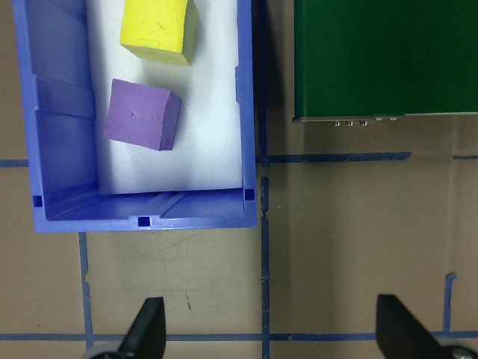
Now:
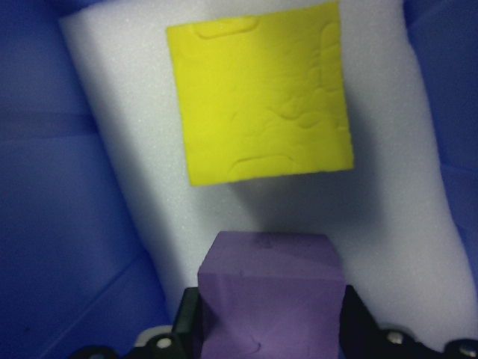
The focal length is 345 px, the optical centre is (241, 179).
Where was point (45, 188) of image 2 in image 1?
[59, 31]
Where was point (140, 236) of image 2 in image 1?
[92, 83]
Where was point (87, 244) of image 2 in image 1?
[69, 65]
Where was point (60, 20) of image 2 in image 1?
out of view
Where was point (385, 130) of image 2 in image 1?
[219, 61]
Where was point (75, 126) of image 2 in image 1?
[77, 16]
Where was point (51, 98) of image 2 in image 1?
out of view
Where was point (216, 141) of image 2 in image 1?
[134, 29]
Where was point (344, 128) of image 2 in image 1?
[181, 36]
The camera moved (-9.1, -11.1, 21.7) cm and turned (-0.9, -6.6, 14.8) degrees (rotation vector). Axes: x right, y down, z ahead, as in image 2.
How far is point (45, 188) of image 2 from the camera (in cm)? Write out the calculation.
Match in image 1: (59, 31)
Lens distortion: small
With the camera's turn undone = (59, 31) rotated by (0.9, 6.6, -14.8) degrees = (76, 77)
Disparity in y = 77 - 188 = -111 px
Pixels from centre = 77 - 179 = -102 px
Depth = (focal length × move down - pixels from centre × move ahead) / disparity = (345 × (-11.1) - (-102) × 21.7) / (-111) = (-3829.5 - (-2213.4)) / (-111) = -1616.1 / (-111) = 14.6 cm
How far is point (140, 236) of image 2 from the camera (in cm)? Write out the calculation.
Match in image 1: (92, 83)
Lens distortion: small
With the camera's turn undone = (92, 83) rotated by (0.9, 6.6, -14.8) degrees = (117, 116)
Disparity in y = 116 - 236 = -120 px
Pixels from centre = 116 - 179 = -63 px
Depth = (focal length × move down - pixels from centre × move ahead) / disparity = (345 × (-11.1) - (-63) × 21.7) / (-120) = (-3829.5 - (-1367.1)) / (-120) = -2462.4 / (-120) = 20.5 cm
